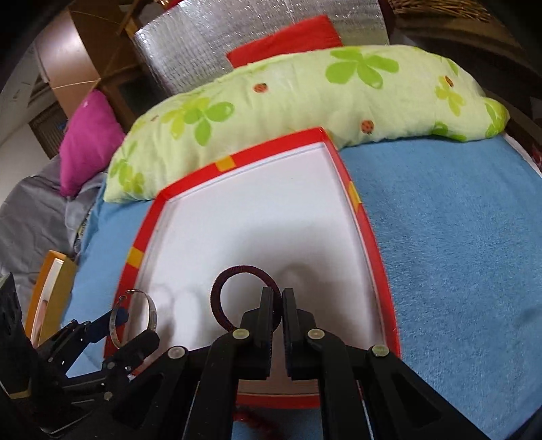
- I'd like the distance from the camera to pixel [328, 104]. Give it in mm. A rough figure will do.
- 203 mm.
- Determine whether pixel [393, 135] is positioned at a distance of less than 91 mm from the camera.
- No.
- Where along the depth axis is pixel [105, 165], counting from the camera (mm)? A rough figure will do.
- 545 mm.
- ok so pixel [235, 281] and pixel [337, 322], which one is further away from the camera in this shot
- Pixel [235, 281].
- Which is nearest the camera out of pixel [259, 355] and pixel [244, 271]?
- Pixel [259, 355].
- What is the distance between pixel [259, 355] and pixel [328, 104], measured point to point (mm)? A rough figure will do.
- 252 mm.
